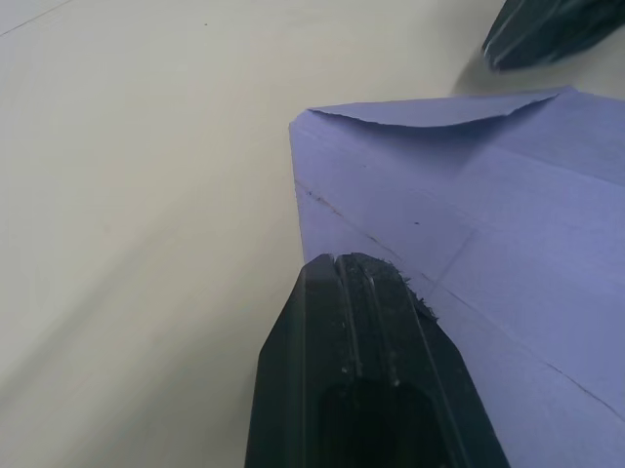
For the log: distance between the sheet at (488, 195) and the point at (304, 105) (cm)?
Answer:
7.1 cm.
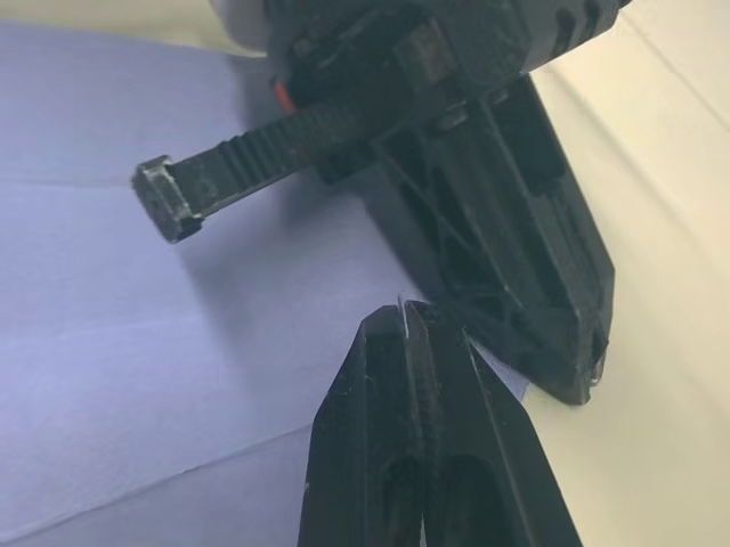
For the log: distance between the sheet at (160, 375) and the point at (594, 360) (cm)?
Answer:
9.9 cm.
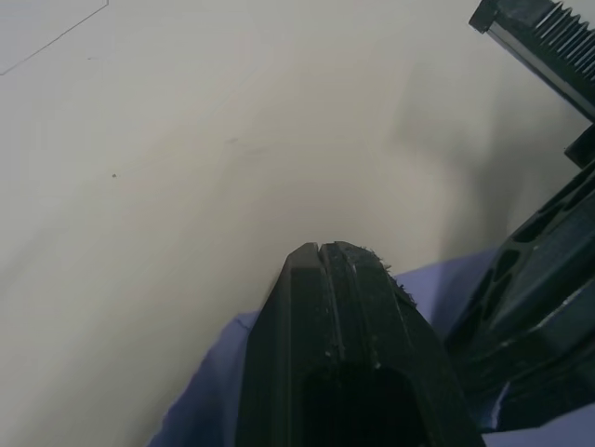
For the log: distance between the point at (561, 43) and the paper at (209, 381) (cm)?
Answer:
12.3 cm.
